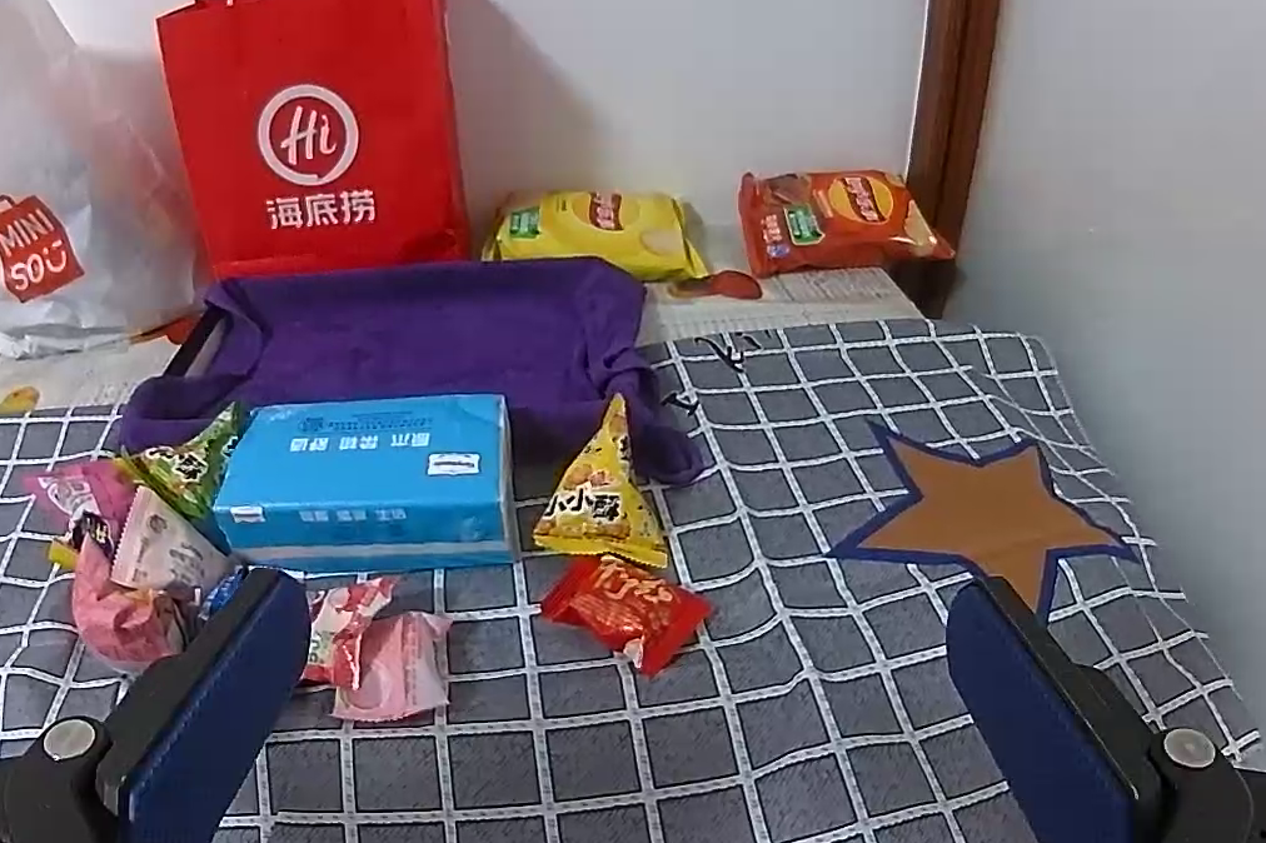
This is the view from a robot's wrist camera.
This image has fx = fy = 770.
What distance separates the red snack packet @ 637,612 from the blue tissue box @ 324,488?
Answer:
Roughly 0.167 m in a straight line.
